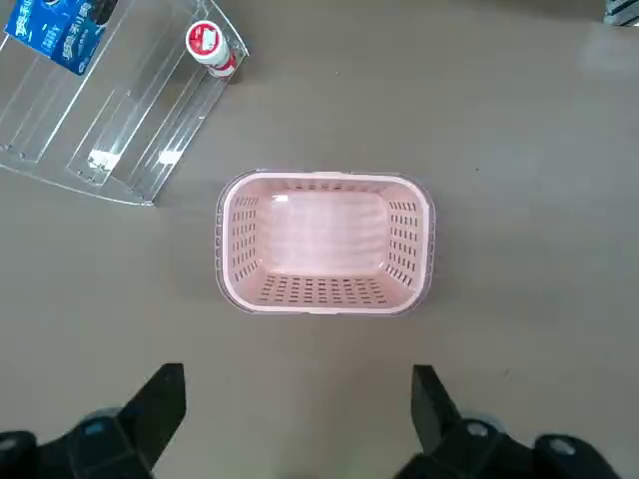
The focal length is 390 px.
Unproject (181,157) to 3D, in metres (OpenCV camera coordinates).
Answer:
(-0.248, -0.156, 0.685)

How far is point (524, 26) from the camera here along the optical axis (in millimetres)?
670

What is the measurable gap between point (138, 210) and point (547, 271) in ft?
2.51

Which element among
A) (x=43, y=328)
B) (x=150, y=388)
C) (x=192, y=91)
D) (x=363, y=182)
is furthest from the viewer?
(x=43, y=328)

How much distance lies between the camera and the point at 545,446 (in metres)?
0.09

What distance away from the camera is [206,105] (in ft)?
2.21

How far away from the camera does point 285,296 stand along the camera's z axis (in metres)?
0.59

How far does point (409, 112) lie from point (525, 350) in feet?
1.65

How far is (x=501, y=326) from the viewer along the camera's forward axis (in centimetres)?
73.5

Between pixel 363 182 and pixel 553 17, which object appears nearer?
pixel 363 182

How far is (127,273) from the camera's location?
709 millimetres

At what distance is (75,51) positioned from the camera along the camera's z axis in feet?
1.46

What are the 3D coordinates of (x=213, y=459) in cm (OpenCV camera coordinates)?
(-21.2, 42.2, 75.5)

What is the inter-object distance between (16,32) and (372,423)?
794 millimetres

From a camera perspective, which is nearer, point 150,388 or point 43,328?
point 150,388

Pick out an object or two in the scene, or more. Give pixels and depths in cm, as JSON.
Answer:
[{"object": "pink basket", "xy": [325, 300], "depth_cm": 58.0}]

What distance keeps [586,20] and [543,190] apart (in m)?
0.30

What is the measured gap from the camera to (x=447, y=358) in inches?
29.13
